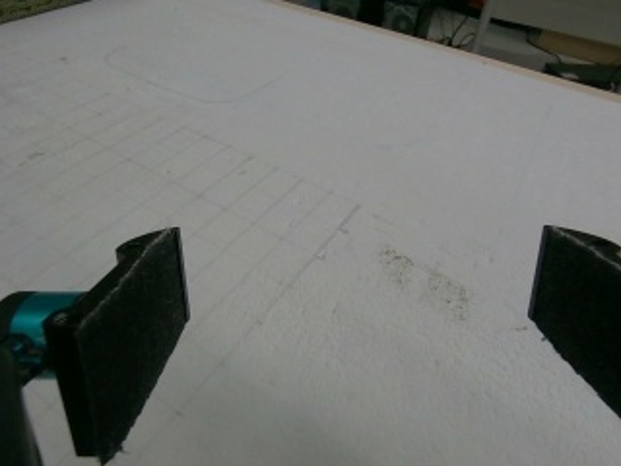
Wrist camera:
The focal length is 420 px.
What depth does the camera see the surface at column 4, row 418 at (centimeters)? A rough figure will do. Roughly 5 centimeters from the viewpoint.
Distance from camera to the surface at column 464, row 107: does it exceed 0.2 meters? Yes
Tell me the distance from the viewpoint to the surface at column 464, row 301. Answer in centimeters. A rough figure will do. Maybe 20 centimeters.
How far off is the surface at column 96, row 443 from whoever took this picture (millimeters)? The depth is 62 millimeters.
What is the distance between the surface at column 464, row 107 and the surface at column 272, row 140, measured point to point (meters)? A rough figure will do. approx 0.16 meters
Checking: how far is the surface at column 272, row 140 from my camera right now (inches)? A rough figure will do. It's 11 inches away.
